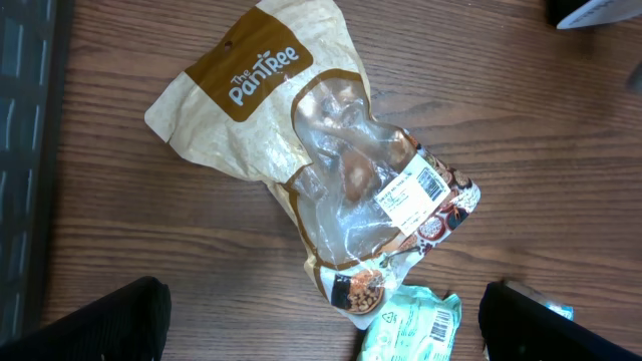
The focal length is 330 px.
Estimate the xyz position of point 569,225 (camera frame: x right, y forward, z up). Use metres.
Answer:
(0.232, 0.302, -0.041)

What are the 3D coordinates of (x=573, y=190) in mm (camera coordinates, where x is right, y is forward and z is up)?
(234, 300, -8)

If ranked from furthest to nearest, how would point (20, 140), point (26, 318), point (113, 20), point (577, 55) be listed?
point (577, 55) → point (113, 20) → point (26, 318) → point (20, 140)

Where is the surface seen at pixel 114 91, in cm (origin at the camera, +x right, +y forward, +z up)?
(-14.6, 22.8, 6.3)

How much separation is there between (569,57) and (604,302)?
238mm

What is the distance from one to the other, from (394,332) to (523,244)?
0.480 feet

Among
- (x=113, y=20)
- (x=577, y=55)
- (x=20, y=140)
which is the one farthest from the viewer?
(x=577, y=55)

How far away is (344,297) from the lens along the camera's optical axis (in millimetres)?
227

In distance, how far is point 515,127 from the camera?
0.285 m

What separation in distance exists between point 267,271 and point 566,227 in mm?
277

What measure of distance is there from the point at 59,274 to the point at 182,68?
0.562 feet

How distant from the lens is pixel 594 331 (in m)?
0.317

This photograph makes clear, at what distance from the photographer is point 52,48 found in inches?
7.47

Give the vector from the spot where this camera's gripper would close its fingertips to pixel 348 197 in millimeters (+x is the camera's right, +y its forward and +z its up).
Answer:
(20, 135, 23)

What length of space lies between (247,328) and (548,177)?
29.3 centimetres

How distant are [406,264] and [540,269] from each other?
15.7cm

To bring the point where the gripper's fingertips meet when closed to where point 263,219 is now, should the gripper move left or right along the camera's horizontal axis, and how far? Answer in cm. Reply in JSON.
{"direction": "left", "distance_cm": 4.5}

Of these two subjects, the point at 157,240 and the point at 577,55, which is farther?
the point at 577,55

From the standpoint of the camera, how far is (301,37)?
0.214 m

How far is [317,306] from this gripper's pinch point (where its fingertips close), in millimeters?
184

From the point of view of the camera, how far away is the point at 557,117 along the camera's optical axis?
0.955 ft

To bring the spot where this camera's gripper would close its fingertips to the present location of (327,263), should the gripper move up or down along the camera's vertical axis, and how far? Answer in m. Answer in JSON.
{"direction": "down", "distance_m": 0.023}

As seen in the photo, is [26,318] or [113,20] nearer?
[26,318]

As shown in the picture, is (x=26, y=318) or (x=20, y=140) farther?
(x=26, y=318)

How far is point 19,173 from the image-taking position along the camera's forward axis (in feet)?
0.564

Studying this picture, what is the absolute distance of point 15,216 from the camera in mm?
173

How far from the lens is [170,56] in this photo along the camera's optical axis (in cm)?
23.3
